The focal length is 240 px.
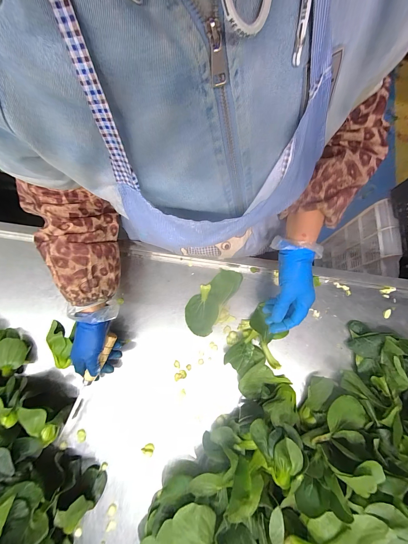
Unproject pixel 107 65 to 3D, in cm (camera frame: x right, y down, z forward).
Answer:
(-6.2, -13.3, 15.6)

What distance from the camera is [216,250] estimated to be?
407mm

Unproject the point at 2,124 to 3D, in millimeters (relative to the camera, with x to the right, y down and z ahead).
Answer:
(-154, -112, 185)

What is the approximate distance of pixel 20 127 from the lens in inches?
7.37

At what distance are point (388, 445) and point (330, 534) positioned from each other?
5.82 inches

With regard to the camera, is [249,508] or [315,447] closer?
[249,508]

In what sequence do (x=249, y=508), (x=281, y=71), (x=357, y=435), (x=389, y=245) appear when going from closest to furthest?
(x=281, y=71), (x=249, y=508), (x=357, y=435), (x=389, y=245)

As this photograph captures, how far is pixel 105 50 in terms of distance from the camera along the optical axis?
0.149m

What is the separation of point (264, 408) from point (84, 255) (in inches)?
14.50

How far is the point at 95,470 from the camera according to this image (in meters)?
0.423

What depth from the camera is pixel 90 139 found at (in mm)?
198

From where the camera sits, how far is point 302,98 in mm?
198

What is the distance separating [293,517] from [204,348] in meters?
0.273

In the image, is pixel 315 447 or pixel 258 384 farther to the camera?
pixel 258 384

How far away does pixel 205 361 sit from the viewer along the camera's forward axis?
46.0 cm

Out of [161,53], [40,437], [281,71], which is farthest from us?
[40,437]

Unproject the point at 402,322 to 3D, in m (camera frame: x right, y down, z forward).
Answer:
(0.378, 0.095, 0.462)

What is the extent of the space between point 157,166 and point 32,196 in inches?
9.79

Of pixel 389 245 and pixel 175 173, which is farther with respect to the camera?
pixel 389 245

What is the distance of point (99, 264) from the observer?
1.231ft

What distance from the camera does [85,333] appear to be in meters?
0.380

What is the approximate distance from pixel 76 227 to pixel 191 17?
0.958 feet

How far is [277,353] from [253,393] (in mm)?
86
